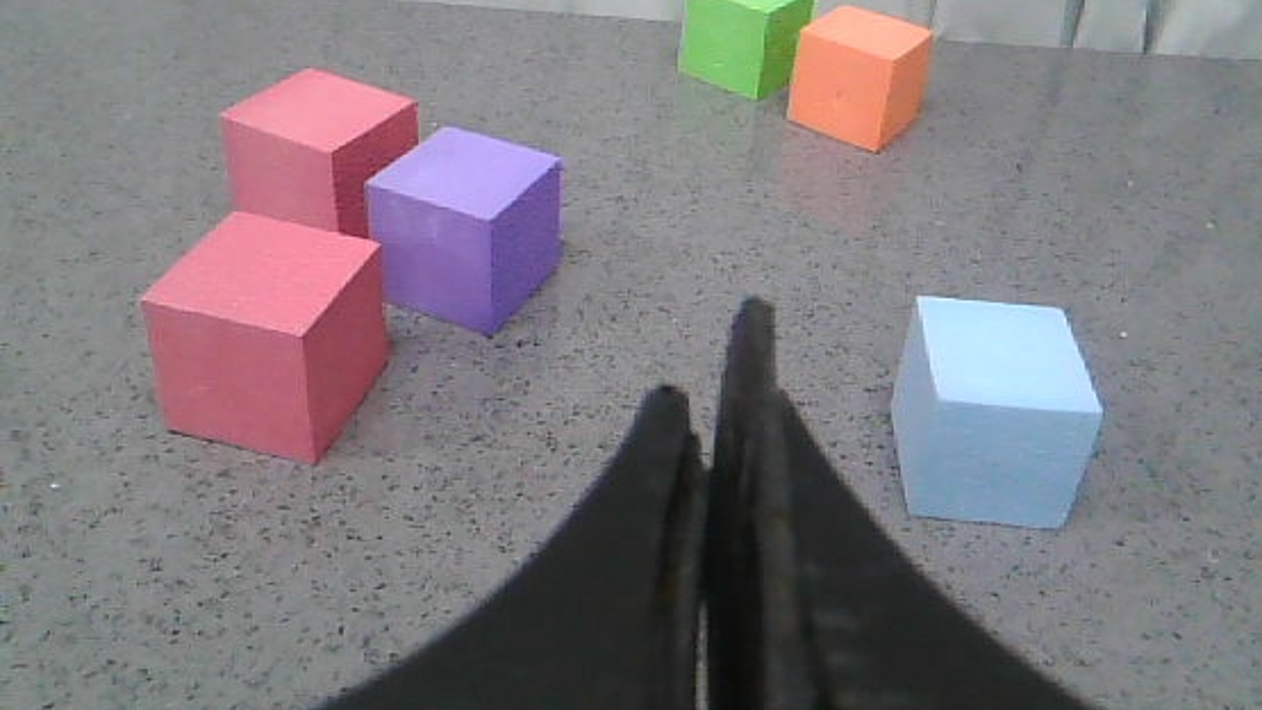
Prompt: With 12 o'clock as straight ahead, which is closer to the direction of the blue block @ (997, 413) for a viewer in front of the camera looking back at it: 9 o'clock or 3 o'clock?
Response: 9 o'clock

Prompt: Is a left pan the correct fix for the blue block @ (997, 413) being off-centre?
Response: no

